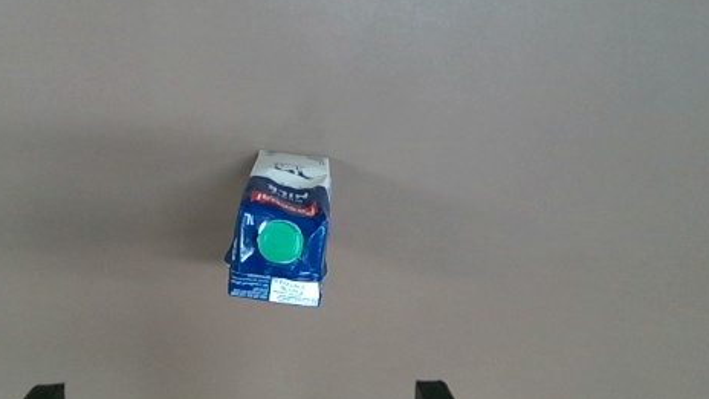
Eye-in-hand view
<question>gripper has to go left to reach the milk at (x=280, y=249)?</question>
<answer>No</answer>
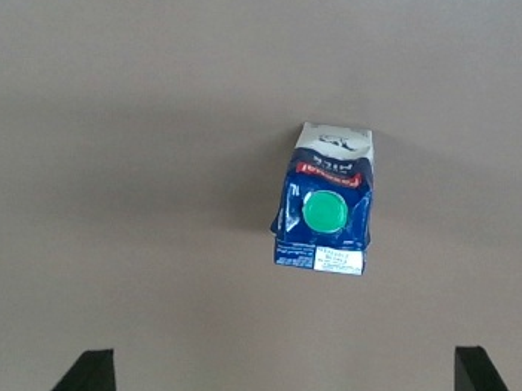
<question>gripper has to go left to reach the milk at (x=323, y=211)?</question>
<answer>No</answer>
